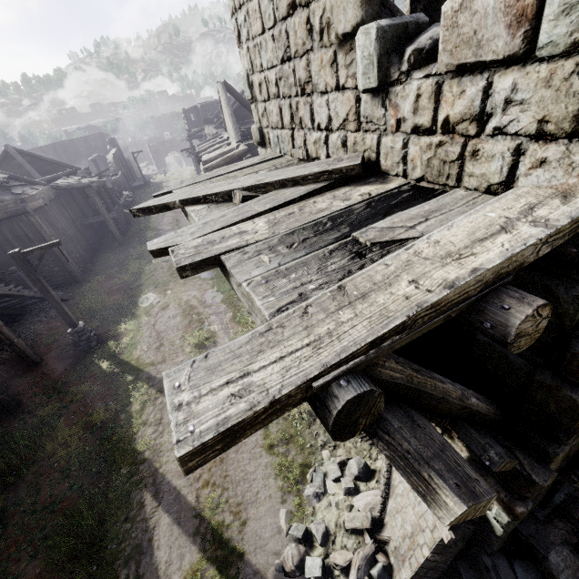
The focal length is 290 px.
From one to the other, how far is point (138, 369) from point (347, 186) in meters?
10.7

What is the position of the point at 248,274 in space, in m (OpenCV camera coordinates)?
(-0.29, -0.11, 2.04)

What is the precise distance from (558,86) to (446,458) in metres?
2.14

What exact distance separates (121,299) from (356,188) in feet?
53.3

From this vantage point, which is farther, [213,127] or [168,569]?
[213,127]

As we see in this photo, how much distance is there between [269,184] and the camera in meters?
3.35

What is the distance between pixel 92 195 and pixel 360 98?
959 inches

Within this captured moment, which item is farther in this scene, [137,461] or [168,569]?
[137,461]

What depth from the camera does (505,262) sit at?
149 centimetres

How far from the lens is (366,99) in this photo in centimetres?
298

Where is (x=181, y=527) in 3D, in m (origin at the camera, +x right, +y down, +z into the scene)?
(-2.24, 4.94, 6.07)

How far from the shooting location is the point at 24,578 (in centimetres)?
606

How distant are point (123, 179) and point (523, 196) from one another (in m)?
39.2

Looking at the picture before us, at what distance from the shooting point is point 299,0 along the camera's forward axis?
326cm

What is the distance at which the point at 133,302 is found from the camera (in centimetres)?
1549

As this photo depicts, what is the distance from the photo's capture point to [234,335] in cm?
1133

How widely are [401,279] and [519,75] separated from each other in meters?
1.55

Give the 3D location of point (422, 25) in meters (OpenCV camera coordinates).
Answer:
(1.19, -2.36, 2.59)

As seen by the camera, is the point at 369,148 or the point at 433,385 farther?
the point at 369,148

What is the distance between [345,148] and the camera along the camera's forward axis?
3.60 m

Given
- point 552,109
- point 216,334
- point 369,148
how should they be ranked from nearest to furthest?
1. point 552,109
2. point 369,148
3. point 216,334

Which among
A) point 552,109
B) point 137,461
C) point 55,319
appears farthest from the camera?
point 55,319

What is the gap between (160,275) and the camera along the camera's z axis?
1739 cm
